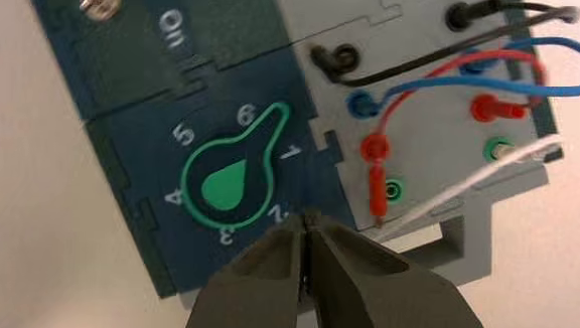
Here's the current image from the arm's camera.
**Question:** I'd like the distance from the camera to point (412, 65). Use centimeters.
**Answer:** Somewhere near 20.3 cm.

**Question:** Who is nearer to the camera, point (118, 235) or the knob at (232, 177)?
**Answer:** That's the knob at (232, 177).

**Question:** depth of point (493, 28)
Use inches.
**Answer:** Point (493, 28) sits about 7.9 in away.

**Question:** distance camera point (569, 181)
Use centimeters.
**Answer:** Close to 30.9 cm.

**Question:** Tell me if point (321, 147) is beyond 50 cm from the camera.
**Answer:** no

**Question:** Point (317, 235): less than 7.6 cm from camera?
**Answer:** no

